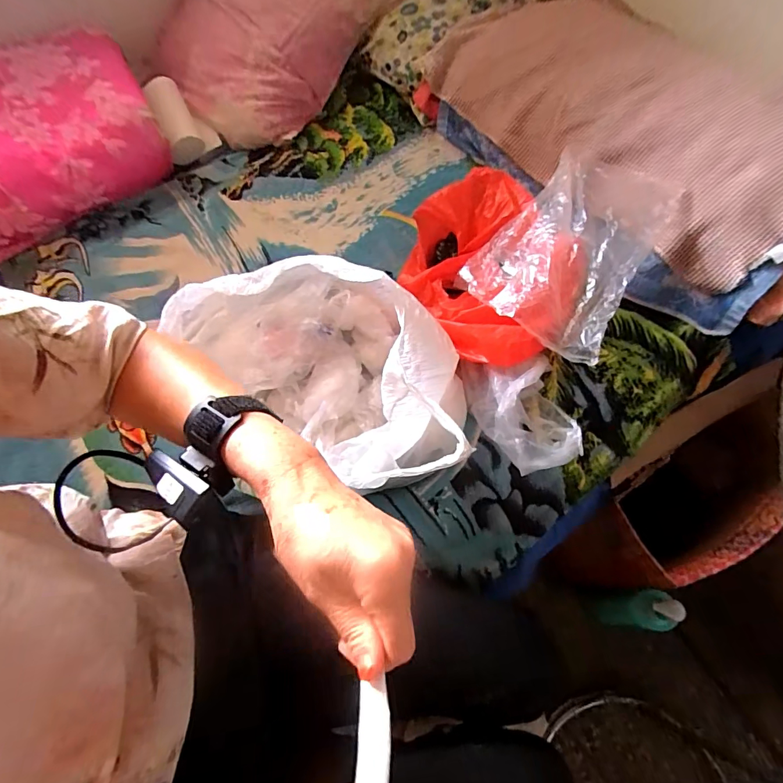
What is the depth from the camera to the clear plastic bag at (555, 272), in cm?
58.4
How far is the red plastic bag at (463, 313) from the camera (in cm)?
62.5
